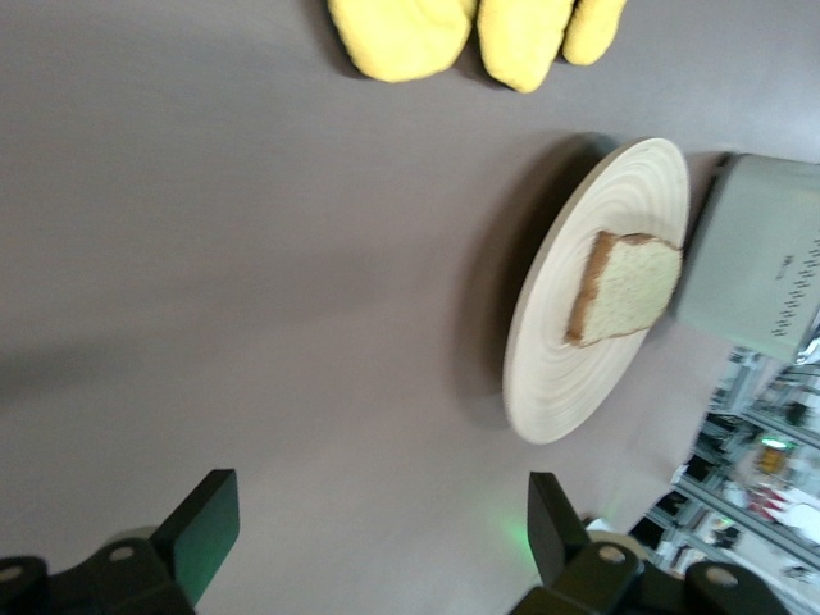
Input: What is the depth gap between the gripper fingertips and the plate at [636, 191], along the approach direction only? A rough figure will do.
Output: Measured along the approach axis, the fingertips are short of the plate at [636, 191] by 12 in.
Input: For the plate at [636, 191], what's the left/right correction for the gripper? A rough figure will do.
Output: To be in line with the plate at [636, 191], the fingertips should slide 8 in to the right.
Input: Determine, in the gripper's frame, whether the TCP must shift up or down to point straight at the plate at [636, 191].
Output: In the gripper's frame, the vertical direction toward the plate at [636, 191] is up.
